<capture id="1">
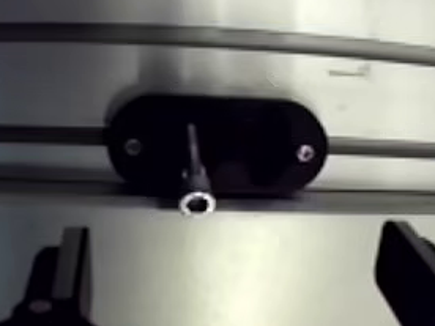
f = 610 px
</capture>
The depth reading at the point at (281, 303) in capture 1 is 32.4 cm.
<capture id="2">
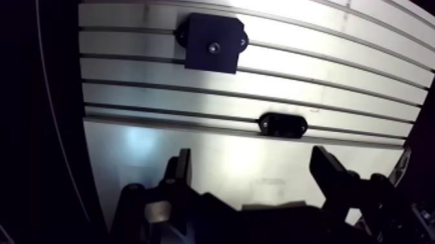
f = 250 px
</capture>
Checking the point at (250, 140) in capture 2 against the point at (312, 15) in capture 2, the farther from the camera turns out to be the point at (250, 140) in capture 2.
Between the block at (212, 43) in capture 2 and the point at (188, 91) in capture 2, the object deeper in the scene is the point at (188, 91) in capture 2.
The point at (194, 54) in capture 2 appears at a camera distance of 33.6 cm.
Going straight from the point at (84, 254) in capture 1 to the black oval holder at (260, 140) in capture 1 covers 14.7 cm.
